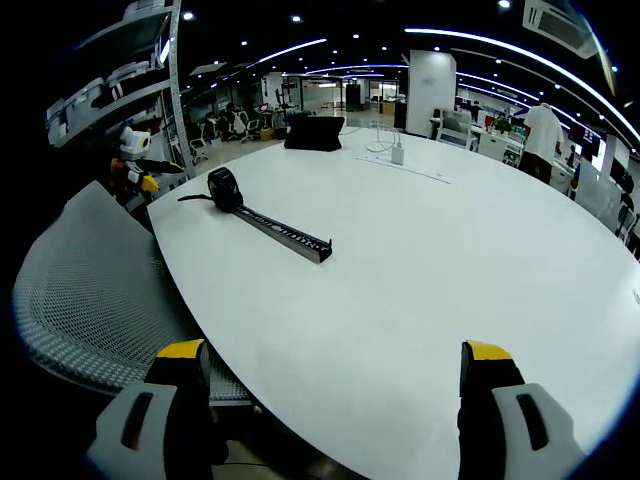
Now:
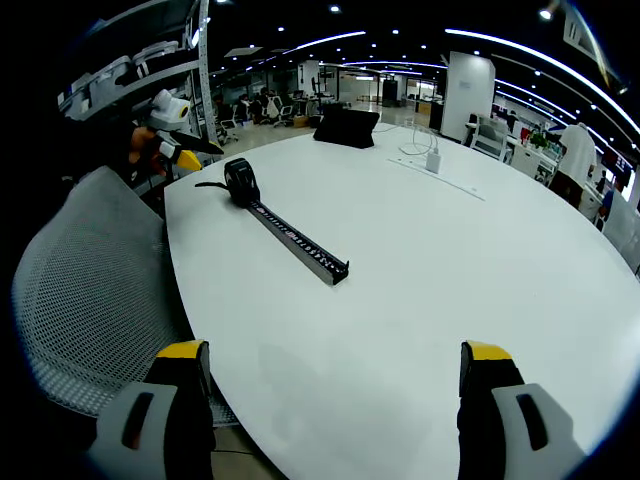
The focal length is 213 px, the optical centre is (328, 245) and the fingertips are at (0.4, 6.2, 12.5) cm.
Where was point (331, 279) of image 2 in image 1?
[318, 257]
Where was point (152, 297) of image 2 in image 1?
[153, 299]
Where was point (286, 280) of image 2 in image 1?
[277, 265]
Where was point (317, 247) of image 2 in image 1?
[302, 234]
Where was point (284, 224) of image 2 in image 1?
[269, 220]
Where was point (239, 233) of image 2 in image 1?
[227, 235]
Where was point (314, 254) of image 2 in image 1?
[300, 240]
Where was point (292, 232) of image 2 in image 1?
[277, 225]
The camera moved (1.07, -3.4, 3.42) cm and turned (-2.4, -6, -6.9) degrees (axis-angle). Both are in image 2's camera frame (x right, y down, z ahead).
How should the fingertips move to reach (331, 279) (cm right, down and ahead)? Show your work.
In image 1: (318, 257)
Lens distortion: small
Corrected for the turn = (318, 257) rotated by (2.4, 6, 6.9) degrees = (339, 248)
Shift in y = 248 − 279 = -31 px
Pixels from centre = 248 − 245 = 3 px
Depth = (focal length × move down − pixels from centre × move ahead) ÷ shift = (213 × (-3.4) − 3 × 3.42) ÷ (-31) = (-724.2 − 10.26) ÷ (-31) = -734.46 ÷ (-31) = 23.7 cm
Right of the camera = (x − centre x) × depth ÷ focal length = (331 − 328) × 23.7 ÷ 213 = 0.3 cm
Down from the camera = (y − centre y) × depth ÷ focal length = (279 − 245) × 23.7 ÷ 213 = 3.8 cm
From the fingertips = (right, down, depth) − fingertips = (0.3, 3.8, 23.7) − (0.4, 6.2, 12.5) = (-0.1, -2.4, 11.2) cm
Is that point where the fingertips would close? no
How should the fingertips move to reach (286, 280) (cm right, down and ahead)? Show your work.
In image 1: (277, 265)
Lens distortion: small
Corrected for the turn = (277, 265) rotated by (2.4, 6, 6.9) degrees = (299, 251)
Shift in y = 251 − 280 = -29 px
Pixels from centre = 251 − 245 = 6 px
Depth = (focal length × move down − pixels from centre × move ahead) ÷ shift = (213 × (-3.4) − 6 × 3.42) ÷ (-29) = (-724.2 − 20.52) ÷ (-29) = -744.72 ÷ (-29) = 25.7 cm
Right of the camera ≈ -5.2 cm
Down from the camera ≈ 4.4 cm
From the fingertips = (right, down, depth) − fingertips = (-5.2, 4.4, 25.7) − (0.4, 6.2, 12.5) = (-5.6, -1.8, 13.2) cm
Is that point where the fingertips would close? no
